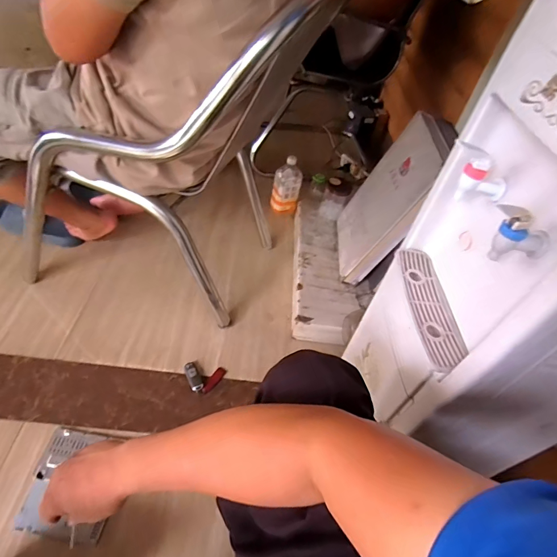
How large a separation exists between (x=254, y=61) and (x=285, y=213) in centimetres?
94.6

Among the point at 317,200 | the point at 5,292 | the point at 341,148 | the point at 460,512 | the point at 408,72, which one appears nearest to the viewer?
the point at 460,512

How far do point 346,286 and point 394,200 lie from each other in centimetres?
29.4

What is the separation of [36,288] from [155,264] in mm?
334

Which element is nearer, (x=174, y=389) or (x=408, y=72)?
(x=174, y=389)

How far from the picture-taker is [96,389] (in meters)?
0.88

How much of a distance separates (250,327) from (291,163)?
1.985 feet

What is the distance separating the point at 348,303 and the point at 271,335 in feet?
0.78

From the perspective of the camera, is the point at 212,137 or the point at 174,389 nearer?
the point at 212,137

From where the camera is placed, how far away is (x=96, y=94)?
0.65 meters

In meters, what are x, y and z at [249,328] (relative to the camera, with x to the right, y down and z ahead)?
(-0.083, 0.143, 1.061)

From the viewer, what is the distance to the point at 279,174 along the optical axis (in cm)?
138.5

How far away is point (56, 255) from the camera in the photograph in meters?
1.15

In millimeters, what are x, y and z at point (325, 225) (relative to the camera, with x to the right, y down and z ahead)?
(163, -183, 1303)

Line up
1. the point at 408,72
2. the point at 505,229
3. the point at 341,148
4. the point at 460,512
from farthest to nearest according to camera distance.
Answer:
1. the point at 341,148
2. the point at 408,72
3. the point at 505,229
4. the point at 460,512

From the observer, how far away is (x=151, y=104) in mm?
643

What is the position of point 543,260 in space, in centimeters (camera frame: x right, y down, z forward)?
(27.6, -1.9, 39.1)

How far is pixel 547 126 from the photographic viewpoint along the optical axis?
13.48 inches

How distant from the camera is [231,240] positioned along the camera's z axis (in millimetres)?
1306

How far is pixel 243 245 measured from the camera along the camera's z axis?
1.28 metres

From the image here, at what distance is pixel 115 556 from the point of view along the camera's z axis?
26.51 inches

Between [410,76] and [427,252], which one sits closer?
[427,252]

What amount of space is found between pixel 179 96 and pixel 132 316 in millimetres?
642
